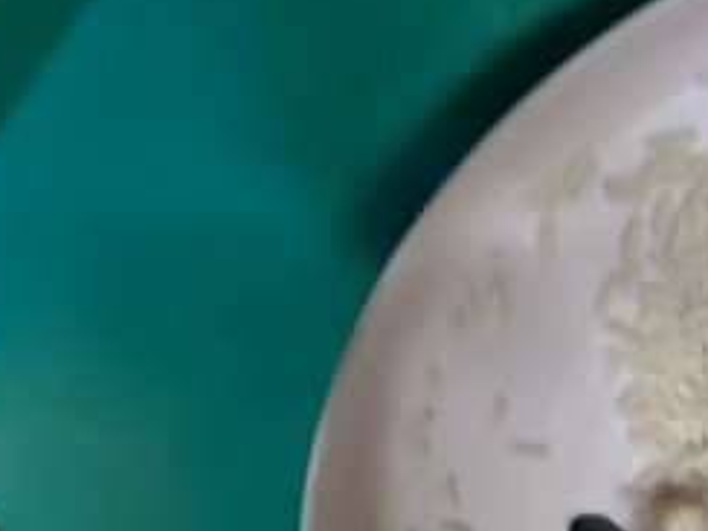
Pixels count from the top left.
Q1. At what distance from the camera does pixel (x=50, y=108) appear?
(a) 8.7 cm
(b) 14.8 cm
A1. b

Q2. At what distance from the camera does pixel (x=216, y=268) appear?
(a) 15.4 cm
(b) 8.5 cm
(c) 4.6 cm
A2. a

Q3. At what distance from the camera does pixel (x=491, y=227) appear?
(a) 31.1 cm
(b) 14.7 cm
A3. b

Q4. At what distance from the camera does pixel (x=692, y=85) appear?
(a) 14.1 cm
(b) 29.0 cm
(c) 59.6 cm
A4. a

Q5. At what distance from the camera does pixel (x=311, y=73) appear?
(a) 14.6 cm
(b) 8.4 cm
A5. a

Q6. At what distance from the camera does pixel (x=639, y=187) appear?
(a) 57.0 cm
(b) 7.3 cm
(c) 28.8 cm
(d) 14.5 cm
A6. d

